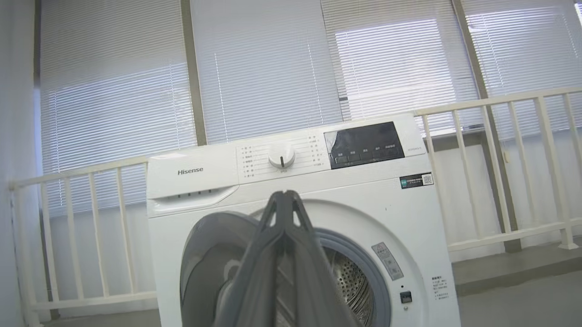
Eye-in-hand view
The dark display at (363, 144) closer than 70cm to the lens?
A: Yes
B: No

A

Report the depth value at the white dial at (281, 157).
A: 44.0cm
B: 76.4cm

A

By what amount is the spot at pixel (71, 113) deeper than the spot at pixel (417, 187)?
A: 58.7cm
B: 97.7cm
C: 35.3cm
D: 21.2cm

B

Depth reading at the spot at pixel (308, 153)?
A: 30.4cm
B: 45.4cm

B

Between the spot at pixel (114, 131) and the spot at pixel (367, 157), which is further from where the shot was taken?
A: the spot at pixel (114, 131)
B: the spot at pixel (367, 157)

A

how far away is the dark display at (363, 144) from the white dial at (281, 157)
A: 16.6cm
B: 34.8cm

A

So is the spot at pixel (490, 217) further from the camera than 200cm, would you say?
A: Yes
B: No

B

